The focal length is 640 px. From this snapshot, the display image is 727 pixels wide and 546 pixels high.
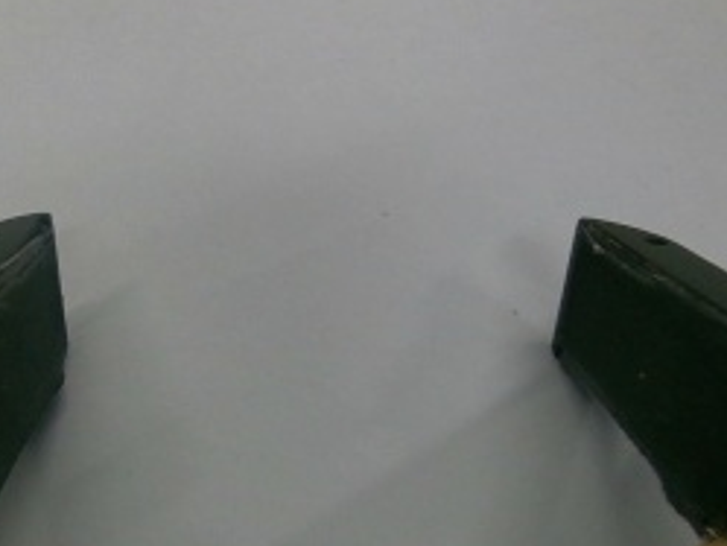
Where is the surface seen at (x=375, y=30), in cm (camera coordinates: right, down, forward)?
(0.2, -5.8, 15.2)

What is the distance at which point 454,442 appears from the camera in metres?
0.098

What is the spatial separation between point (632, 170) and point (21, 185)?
0.395 feet

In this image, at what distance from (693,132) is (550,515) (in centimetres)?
9.2

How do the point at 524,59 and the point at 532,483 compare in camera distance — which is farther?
the point at 524,59

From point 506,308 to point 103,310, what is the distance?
0.224 feet

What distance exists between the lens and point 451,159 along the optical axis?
0.131 metres

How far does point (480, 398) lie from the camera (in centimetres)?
10.3

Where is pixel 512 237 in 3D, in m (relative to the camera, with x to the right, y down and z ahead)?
(0.027, -0.006, 0.122)

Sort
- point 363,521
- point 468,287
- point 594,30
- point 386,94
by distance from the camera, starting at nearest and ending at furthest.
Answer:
point 363,521
point 468,287
point 386,94
point 594,30

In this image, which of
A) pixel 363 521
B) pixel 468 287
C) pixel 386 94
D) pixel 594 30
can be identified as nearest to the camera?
pixel 363 521

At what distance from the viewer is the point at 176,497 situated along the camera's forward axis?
0.087 meters

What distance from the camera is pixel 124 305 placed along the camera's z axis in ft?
0.335

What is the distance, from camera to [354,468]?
93 millimetres

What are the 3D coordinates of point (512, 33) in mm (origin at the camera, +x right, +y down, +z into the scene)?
(35, -57, 157)

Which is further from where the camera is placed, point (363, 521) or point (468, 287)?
point (468, 287)

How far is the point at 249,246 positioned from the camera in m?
0.113

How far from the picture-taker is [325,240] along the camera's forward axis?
0.378 ft

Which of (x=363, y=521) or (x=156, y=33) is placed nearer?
(x=363, y=521)

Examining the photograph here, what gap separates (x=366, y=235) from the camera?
0.385ft

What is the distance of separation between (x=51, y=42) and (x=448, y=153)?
9.3 centimetres

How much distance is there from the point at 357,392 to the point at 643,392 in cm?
4.0

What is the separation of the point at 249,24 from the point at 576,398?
0.108 m
